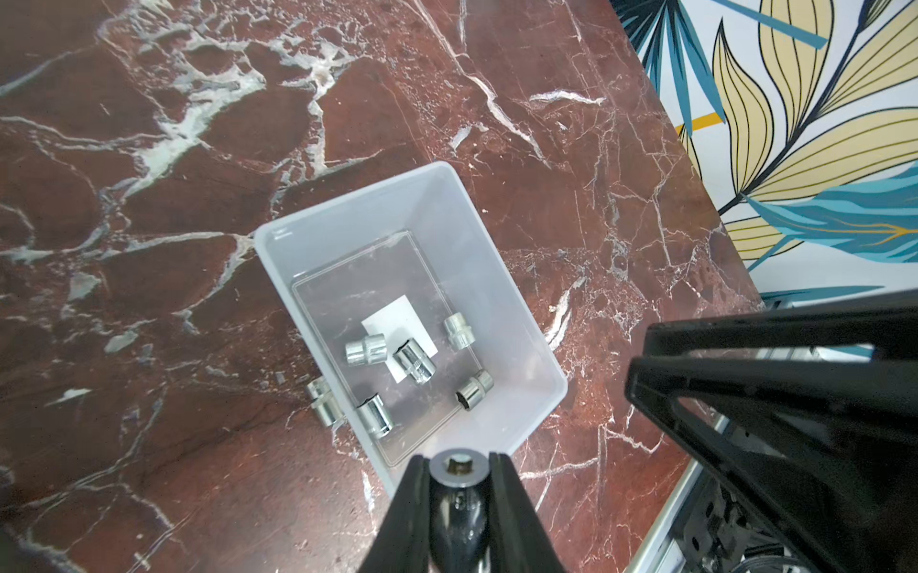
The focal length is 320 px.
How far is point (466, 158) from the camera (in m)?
0.28
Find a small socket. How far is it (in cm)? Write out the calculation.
Location: (365, 351)
Edge pixels: (345, 354), (385, 346)
Span in the image = √((385 − 345)² + (354 − 346)²) = 41 px
Real span ≈ 2.3 cm
Depth = focal length × real span ÷ span in the image = 320 × 2.3 ÷ 41 = 18.0 cm
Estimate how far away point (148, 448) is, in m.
0.16
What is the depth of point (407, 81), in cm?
27.5
